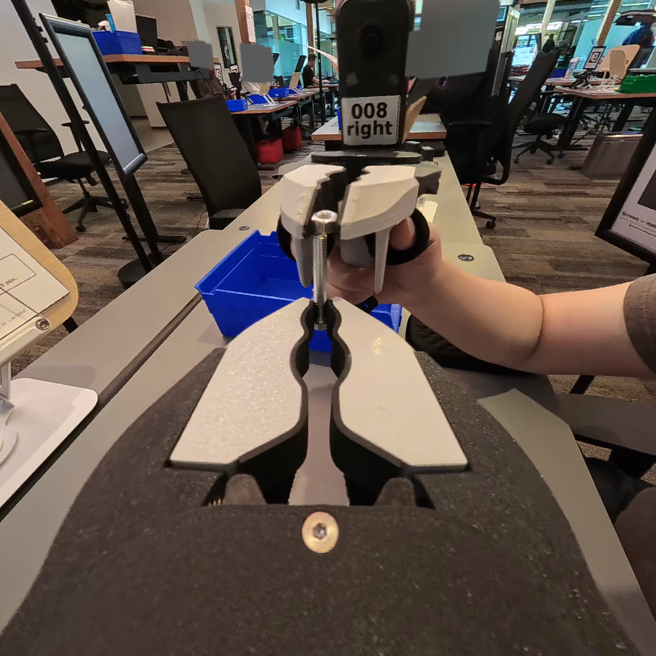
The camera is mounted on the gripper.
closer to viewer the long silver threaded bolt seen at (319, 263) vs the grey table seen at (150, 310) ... the long silver threaded bolt
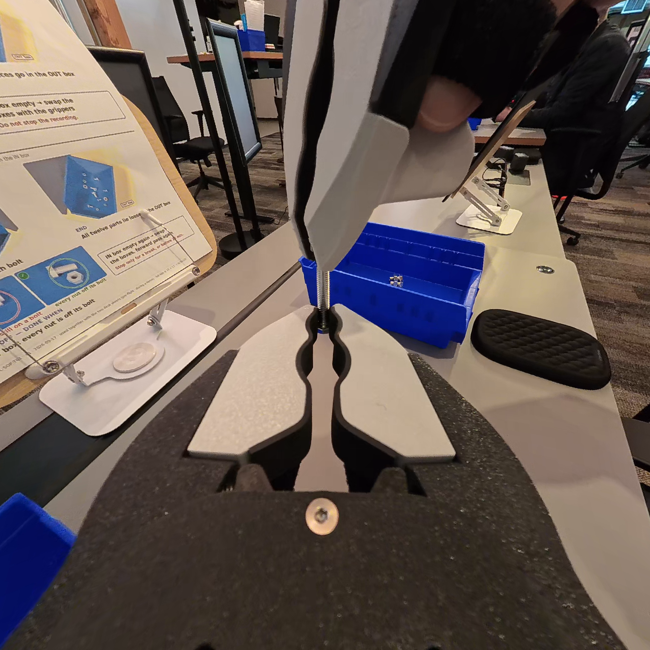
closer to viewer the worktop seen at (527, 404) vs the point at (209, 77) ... the worktop seen at (527, 404)
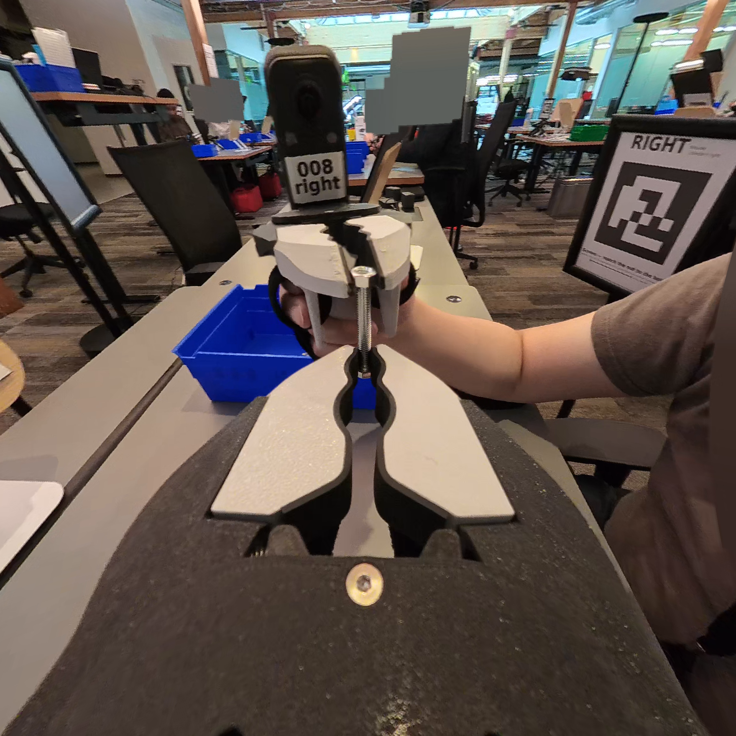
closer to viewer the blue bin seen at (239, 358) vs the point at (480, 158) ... the blue bin seen at (239, 358)
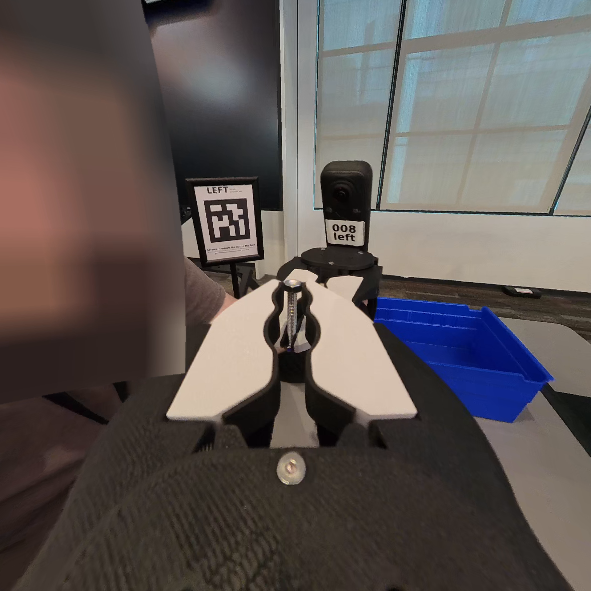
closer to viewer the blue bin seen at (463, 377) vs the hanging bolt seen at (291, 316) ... the hanging bolt
